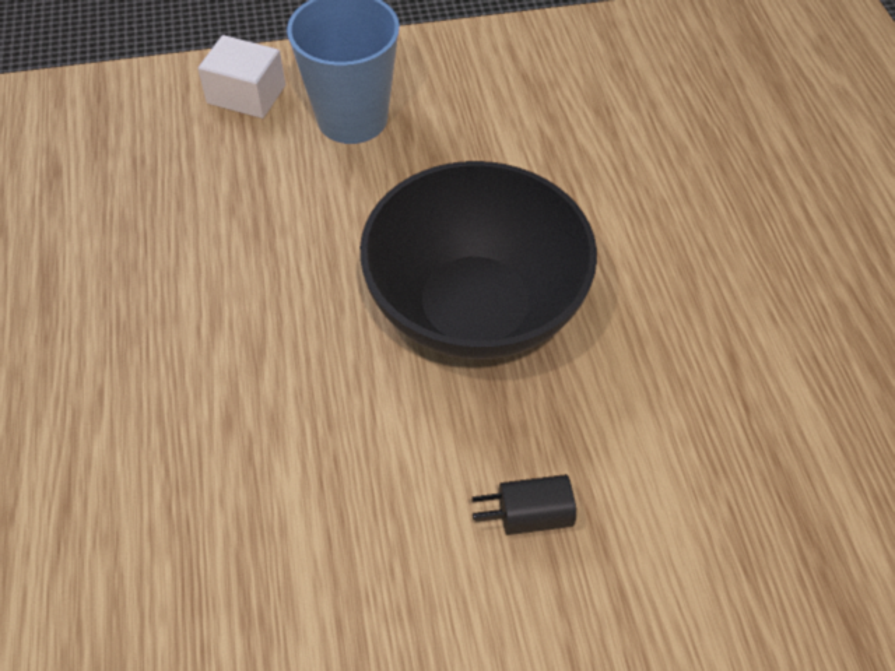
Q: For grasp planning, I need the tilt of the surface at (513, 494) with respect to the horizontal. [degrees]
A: 2 deg
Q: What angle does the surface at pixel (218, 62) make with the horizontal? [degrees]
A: 0 deg
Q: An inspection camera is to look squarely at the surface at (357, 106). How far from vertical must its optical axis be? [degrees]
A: 82 deg
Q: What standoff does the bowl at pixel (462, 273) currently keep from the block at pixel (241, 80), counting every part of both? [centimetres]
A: 17.2 centimeters
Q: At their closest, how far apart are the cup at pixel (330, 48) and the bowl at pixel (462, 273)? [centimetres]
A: 9.2 centimeters
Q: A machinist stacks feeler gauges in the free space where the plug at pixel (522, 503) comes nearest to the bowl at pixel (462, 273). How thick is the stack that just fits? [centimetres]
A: 7.9 centimeters
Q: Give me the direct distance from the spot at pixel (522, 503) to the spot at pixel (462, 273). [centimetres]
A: 19.4 centimeters
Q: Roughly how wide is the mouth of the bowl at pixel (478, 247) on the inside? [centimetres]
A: 14.7 centimeters
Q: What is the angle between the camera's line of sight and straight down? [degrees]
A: 34 deg
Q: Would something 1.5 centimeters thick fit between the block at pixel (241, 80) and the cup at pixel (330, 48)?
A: yes
